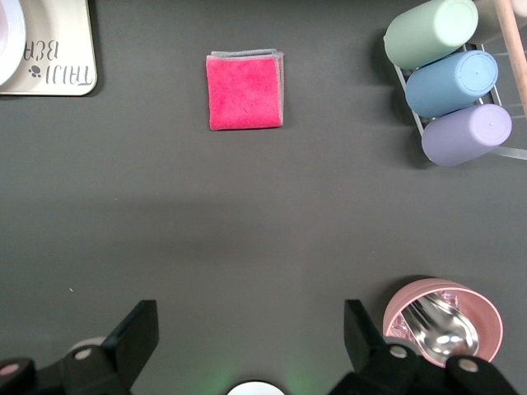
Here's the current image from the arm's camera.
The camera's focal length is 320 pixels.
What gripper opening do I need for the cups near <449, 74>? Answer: 7 centimeters
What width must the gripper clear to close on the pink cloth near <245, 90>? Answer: 12 centimeters
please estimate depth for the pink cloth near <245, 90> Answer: 51 centimeters
